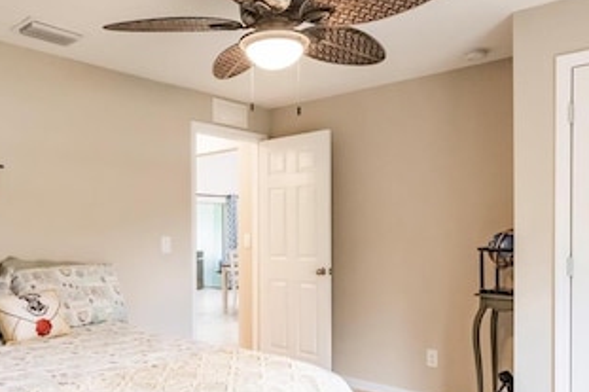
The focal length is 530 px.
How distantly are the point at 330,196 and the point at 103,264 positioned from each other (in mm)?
1913

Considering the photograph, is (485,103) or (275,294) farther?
(275,294)

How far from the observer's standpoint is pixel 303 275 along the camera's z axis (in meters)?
4.46

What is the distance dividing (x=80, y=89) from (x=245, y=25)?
74.7 inches

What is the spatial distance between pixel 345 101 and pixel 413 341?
79.4 inches

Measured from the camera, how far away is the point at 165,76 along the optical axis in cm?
389

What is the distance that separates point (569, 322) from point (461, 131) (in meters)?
1.62

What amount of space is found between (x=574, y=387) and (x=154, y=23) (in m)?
2.60

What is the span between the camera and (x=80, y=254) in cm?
341

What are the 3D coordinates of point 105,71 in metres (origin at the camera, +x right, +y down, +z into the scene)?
(-1.31, -0.85, 3.66)

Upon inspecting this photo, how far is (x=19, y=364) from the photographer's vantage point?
6.82 ft

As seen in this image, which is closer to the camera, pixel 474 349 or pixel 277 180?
pixel 474 349

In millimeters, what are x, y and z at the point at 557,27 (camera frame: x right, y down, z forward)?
(1305, -830, 2876)

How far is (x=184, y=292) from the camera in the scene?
4.02 meters

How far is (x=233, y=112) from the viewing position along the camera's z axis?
4.62 m

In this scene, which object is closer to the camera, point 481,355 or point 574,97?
point 574,97

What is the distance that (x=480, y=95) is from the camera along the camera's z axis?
386cm

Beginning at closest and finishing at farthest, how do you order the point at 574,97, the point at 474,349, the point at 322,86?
the point at 574,97, the point at 474,349, the point at 322,86

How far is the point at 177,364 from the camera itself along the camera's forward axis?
205 cm

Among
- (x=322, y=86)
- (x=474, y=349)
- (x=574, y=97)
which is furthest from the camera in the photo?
(x=322, y=86)

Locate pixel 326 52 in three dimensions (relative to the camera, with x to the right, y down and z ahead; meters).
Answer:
(0.13, -0.61, 2.37)

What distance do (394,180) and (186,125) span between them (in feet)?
5.51

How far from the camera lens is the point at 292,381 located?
191 centimetres
